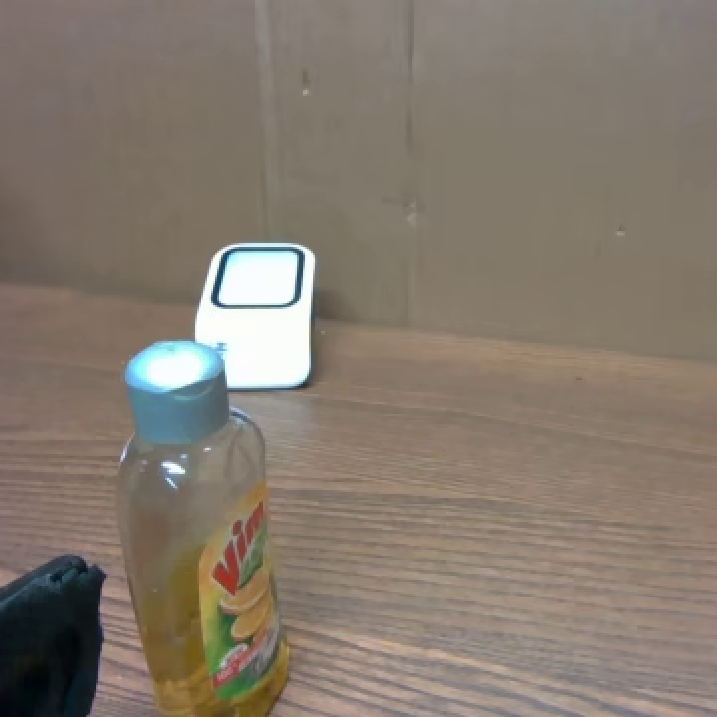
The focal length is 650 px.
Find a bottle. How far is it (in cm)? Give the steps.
Location: (192, 467)
Endpoints: (122, 539), (268, 522)
Size in pixels = √((268 − 122)² + (539 − 522)²) = 147 px
Real size ≈ 5.0 cm
Distance = focal length × real size ÷ size in pixels = 650 × 5.0 ÷ 147 = 22.1 cm
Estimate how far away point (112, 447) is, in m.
0.447
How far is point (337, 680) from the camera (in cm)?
28.9
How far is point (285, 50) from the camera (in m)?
0.576
